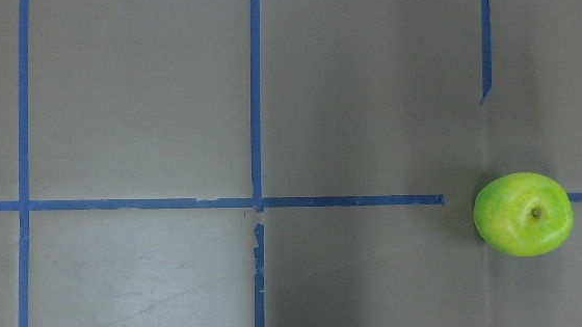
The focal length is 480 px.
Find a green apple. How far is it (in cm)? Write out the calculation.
Position in the image: (523, 211)
Endpoints: (523, 172), (523, 255)
Size in the image = 255 - 172 = 83 px
Actual size ~ 7.7 cm
Distance from the camera = focal length * actual size / size in the image = 480 * 7.7 / 83 = 44.5 cm
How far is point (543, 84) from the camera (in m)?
0.51
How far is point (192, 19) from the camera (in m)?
0.50
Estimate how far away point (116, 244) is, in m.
0.49
